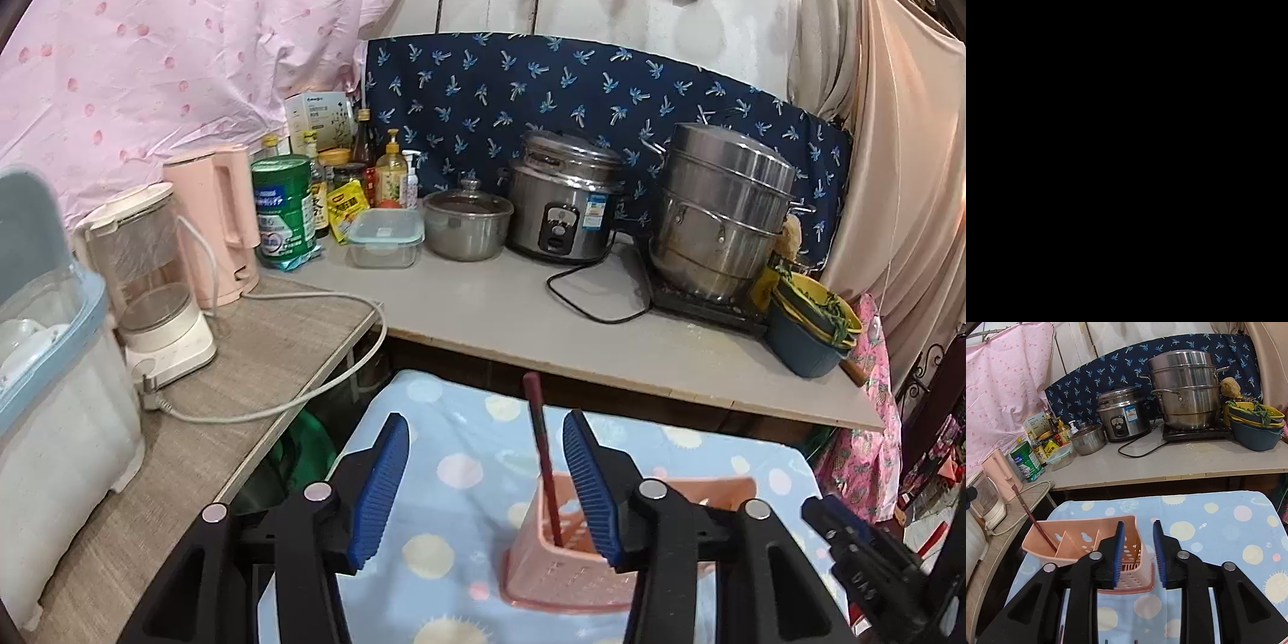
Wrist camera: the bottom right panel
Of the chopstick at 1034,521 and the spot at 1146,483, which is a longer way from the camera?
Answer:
spot at 1146,483
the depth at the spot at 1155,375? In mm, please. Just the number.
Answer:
476
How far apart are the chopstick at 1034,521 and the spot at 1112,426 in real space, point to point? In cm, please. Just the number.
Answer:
58
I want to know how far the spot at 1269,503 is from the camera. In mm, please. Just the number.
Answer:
258
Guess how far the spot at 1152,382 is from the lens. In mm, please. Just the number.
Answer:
527
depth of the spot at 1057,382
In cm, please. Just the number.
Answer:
86
